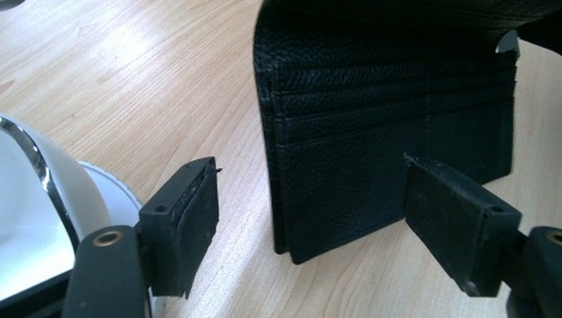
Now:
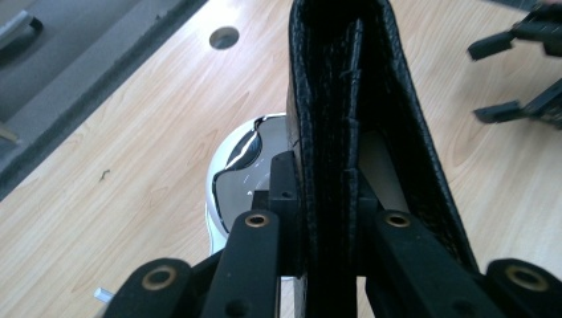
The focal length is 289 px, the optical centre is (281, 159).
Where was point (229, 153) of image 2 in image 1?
out of view
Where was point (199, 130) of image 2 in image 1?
out of view
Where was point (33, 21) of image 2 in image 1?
out of view
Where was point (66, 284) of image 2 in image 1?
out of view
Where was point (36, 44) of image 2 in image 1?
out of view
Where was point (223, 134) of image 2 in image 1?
out of view
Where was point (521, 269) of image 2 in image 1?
on the gripper
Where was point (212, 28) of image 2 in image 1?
out of view
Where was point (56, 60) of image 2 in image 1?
out of view
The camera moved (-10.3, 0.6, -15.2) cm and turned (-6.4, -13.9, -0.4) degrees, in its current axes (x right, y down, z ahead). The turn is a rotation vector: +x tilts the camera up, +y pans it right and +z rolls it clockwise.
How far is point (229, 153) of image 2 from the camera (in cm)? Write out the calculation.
Same point in image 1: out of view, so can't triangulate
Estimated depth ≈ 24.1 cm
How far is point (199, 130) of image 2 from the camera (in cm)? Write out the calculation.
Same point in image 1: out of view, so can't triangulate
Estimated depth ≈ 39.4 cm
